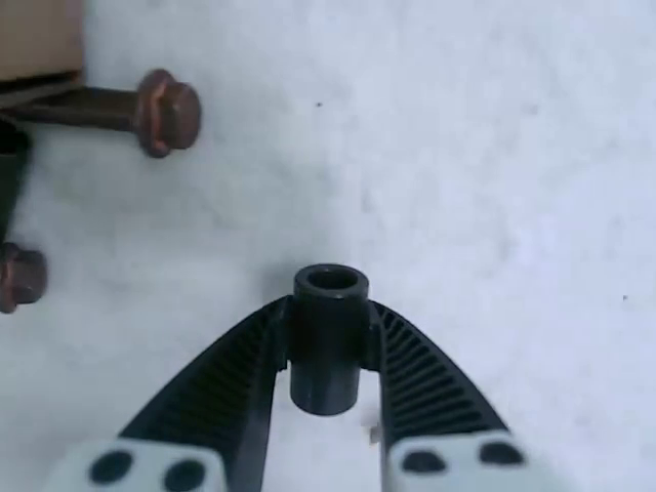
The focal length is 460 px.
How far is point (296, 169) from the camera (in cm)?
12.8
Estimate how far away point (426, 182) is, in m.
0.128
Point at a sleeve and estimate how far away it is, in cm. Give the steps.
Location: (326, 354)
Edge pixels: (332, 415), (335, 265)
Size in the image = √((335 - 332)² + (415 - 265)²) = 150 px
Real size ≈ 4.0 cm
Depth = focal length · real size / size in the image = 460 · 4.0 / 150 = 12.3 cm
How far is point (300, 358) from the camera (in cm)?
11.8
